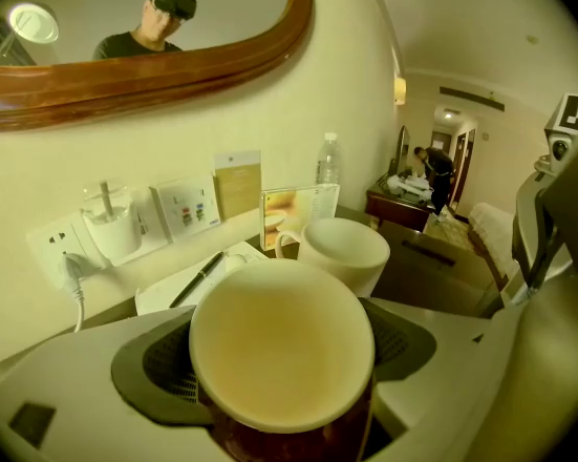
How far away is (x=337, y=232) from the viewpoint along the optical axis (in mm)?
176

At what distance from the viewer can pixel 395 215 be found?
983 millimetres

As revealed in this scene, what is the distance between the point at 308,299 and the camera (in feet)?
0.33

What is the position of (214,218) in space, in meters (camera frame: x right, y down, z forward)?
(-0.127, -0.020, 0.253)

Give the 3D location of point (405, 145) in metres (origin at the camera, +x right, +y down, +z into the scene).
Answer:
(0.980, -0.699, 1.055)

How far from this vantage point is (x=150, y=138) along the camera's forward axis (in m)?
0.14

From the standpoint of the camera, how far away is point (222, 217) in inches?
10.63

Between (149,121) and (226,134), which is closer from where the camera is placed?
(149,121)

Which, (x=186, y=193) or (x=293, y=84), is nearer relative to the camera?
(x=186, y=193)

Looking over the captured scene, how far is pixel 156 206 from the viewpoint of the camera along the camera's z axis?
0.17 m

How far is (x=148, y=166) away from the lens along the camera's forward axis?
149 millimetres

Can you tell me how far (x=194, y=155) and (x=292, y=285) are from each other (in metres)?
0.22

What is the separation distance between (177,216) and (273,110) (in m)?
0.27

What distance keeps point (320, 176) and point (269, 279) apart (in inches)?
14.66

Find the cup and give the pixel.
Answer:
(281, 343)

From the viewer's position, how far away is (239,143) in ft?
0.80

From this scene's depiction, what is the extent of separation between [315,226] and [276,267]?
0.250 ft

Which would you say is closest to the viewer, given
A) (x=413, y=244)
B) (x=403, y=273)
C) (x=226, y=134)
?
(x=226, y=134)
